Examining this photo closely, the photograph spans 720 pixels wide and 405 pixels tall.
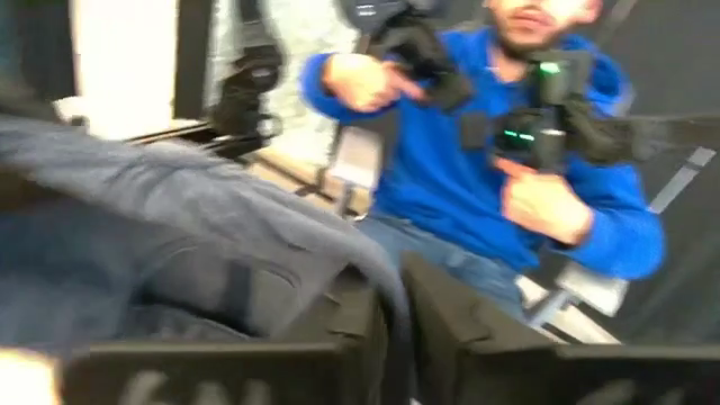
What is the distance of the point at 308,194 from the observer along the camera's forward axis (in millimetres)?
2114

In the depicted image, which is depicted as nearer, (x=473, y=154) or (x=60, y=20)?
(x=60, y=20)

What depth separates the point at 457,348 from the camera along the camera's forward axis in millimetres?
65

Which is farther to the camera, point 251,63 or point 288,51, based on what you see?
point 288,51

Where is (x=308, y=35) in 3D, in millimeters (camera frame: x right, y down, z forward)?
(-313, -987, 2105)

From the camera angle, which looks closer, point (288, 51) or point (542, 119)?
point (542, 119)

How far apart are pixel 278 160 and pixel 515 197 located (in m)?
1.969

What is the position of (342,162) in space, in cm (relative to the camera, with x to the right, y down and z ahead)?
(-4.4, -9.3, 79.3)

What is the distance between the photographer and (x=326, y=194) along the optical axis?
7.082 ft

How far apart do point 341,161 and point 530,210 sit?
1.319ft

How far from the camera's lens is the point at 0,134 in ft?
0.392

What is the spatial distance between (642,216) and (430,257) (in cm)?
37.7

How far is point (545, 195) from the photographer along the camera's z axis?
540 millimetres

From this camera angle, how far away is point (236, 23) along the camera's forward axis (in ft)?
1.518

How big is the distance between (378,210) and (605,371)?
0.833 m

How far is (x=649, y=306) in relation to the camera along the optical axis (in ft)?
5.612

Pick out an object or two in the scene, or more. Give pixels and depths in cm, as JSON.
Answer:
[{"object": "hat", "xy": [383, 286], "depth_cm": 8.6}]

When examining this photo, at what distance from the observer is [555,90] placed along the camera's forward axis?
455 mm
